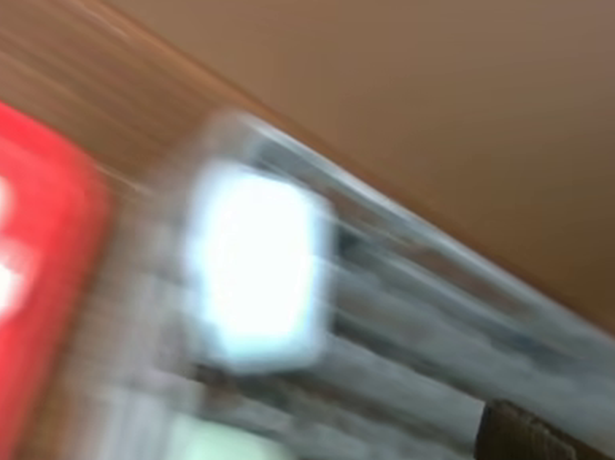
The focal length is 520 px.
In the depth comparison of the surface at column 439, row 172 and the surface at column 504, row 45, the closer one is the surface at column 504, row 45.
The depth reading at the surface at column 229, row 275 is 246mm.
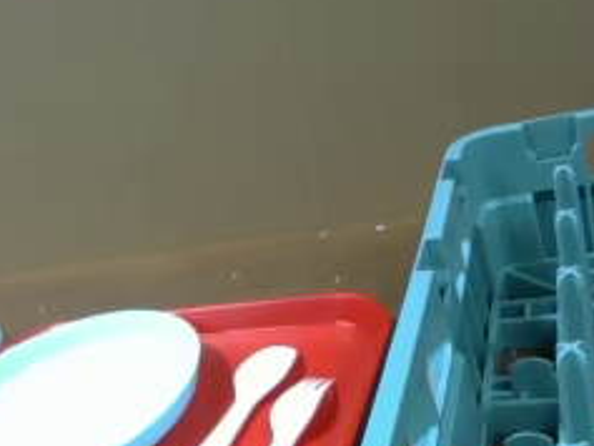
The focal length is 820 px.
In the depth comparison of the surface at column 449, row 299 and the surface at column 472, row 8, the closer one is the surface at column 449, row 299.
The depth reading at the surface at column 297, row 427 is 407mm.
